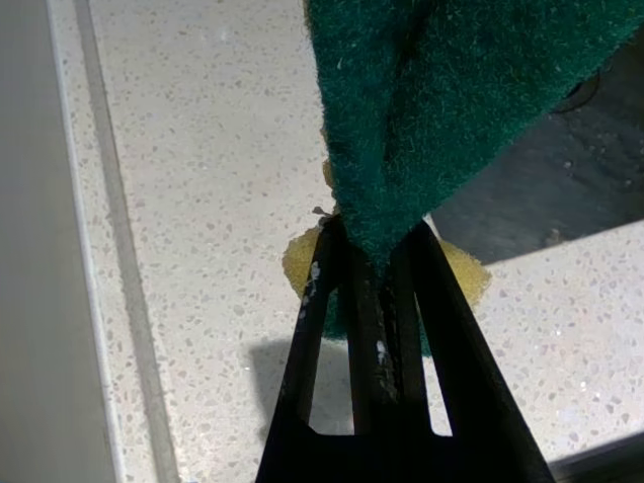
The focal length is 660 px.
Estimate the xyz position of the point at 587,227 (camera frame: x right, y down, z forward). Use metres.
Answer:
(0.141, -0.007, 0.351)

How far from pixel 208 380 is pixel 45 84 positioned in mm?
165

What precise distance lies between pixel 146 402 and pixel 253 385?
0.188 feet

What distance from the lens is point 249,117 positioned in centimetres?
39.1

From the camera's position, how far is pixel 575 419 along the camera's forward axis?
0.294m

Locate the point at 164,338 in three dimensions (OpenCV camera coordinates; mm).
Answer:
(-76, 47, 318)

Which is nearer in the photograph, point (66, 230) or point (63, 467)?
point (63, 467)

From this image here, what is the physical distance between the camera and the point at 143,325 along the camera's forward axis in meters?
0.301

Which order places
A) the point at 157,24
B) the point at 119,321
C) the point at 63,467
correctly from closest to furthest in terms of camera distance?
1. the point at 63,467
2. the point at 119,321
3. the point at 157,24

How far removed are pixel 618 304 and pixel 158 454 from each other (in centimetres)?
22.4

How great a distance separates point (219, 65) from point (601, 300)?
0.261m

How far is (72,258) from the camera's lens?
10.75 inches

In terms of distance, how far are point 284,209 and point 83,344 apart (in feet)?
0.452

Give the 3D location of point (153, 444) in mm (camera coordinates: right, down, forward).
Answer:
(-66, 80, 256)

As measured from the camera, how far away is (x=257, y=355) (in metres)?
0.313

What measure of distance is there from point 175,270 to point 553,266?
7.51 inches

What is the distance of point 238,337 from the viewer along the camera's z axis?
31.8 centimetres

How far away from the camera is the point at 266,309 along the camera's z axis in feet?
1.068

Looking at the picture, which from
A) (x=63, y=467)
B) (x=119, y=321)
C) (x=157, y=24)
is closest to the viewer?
(x=63, y=467)

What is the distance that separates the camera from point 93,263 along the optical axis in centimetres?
28.9

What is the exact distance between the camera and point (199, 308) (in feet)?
1.070

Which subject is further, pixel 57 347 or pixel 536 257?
pixel 536 257

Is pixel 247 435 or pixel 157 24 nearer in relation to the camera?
pixel 247 435
